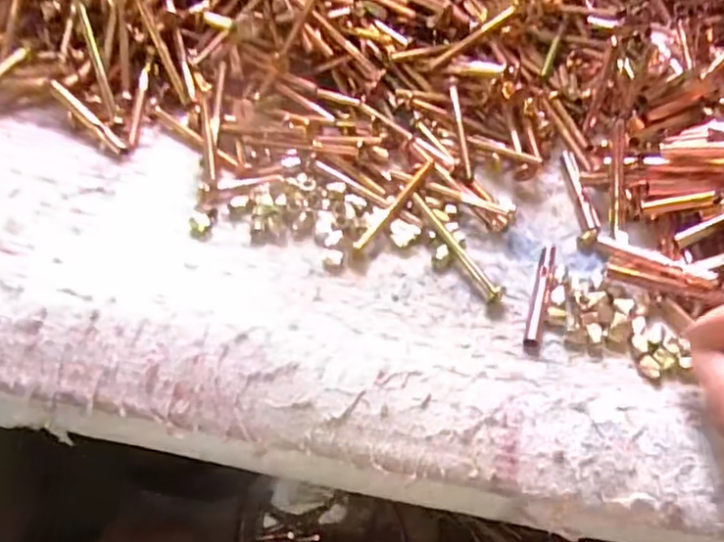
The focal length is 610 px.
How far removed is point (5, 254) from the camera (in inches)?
11.25

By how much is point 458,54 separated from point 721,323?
21.8 centimetres

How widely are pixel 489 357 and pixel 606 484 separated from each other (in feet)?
0.22

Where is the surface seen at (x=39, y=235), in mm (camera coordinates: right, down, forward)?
(-148, -17, 296)

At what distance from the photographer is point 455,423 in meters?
0.24

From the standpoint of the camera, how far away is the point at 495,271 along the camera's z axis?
296mm

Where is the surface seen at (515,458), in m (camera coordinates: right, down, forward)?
(0.060, 0.073, 0.235)

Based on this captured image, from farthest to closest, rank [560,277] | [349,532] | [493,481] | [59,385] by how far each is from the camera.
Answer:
[349,532] → [560,277] → [59,385] → [493,481]

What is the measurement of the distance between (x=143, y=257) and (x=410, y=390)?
0.451ft

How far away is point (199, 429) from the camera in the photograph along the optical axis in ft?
0.82

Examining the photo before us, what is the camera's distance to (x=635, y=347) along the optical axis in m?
0.27

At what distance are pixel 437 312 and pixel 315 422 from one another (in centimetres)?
7.6

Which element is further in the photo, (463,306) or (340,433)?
(463,306)

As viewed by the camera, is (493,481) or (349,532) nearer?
(493,481)

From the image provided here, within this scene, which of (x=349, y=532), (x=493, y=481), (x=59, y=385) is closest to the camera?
(x=493, y=481)

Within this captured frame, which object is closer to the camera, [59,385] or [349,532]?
[59,385]

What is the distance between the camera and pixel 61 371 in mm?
259

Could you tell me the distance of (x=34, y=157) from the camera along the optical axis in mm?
332

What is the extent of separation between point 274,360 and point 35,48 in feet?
0.84

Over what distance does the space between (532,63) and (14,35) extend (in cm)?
30.6

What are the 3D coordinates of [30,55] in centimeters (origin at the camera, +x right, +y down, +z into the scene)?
(-19.1, -12.5, 37.2)

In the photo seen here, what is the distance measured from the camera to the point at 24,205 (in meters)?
0.31

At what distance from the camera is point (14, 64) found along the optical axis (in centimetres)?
36.2
